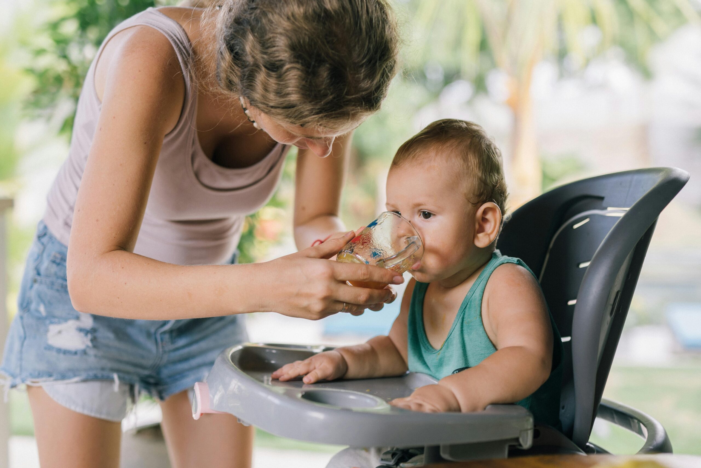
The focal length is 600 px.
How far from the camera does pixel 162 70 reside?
2.92ft

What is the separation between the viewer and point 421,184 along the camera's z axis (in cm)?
99

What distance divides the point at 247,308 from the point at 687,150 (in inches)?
258

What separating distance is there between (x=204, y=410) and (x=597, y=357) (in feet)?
1.88

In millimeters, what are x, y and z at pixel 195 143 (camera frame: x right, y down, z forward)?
(-268, -156, 1040)

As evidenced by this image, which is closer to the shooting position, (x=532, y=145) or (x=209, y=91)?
(x=209, y=91)

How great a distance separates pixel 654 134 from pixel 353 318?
12.1ft

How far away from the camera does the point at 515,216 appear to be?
120 centimetres

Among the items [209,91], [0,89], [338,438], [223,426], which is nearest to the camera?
[338,438]

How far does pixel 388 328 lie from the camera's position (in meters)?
5.48

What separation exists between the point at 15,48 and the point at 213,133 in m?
3.72

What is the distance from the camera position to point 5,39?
13.3 ft

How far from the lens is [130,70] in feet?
2.86

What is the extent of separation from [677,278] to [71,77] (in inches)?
260

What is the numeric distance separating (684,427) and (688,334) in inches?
98.3

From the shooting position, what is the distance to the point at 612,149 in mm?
6301

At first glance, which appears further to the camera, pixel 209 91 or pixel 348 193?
pixel 348 193

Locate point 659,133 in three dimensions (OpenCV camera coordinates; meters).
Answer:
(3.22, -1.04, 6.26)

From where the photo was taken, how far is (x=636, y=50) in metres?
5.65

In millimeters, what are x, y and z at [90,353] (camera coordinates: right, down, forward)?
(-474, 218, 1097)

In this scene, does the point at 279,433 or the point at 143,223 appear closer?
the point at 279,433

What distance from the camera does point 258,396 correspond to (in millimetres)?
729

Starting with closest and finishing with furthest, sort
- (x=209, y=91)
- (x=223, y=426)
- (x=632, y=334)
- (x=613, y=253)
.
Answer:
(x=613, y=253), (x=209, y=91), (x=223, y=426), (x=632, y=334)
